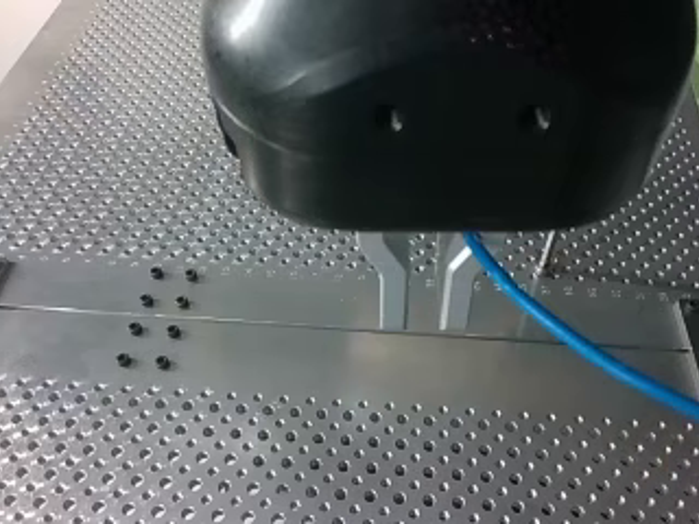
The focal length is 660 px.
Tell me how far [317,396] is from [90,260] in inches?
9.70

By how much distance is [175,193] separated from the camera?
655mm

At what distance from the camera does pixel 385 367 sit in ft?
1.698

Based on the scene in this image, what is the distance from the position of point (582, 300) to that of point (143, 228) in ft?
1.310

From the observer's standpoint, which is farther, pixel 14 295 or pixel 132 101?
pixel 132 101

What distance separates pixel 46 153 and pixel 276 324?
33.0cm

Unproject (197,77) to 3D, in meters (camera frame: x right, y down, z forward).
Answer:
(-0.176, -0.214, 0.786)

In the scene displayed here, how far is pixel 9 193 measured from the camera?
656 millimetres

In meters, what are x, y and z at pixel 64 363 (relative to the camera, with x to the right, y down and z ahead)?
(-0.221, 0.079, 0.523)

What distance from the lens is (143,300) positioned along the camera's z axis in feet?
1.849

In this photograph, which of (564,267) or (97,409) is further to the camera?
(564,267)

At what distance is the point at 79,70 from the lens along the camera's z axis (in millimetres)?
794

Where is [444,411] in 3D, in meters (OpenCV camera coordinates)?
(0.072, 0.113, 0.494)

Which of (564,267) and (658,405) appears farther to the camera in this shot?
(564,267)

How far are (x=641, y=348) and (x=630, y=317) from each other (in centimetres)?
3.1

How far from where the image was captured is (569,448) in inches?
18.50

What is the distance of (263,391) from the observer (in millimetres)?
504

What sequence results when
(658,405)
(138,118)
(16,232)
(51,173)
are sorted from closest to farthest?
1. (658,405)
2. (16,232)
3. (51,173)
4. (138,118)

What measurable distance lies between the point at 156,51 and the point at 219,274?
37.6 centimetres

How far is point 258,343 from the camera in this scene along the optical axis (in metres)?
0.534

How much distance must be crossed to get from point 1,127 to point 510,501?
631 millimetres

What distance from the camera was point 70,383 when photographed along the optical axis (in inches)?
20.14

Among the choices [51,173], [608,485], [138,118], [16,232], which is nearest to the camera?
[608,485]
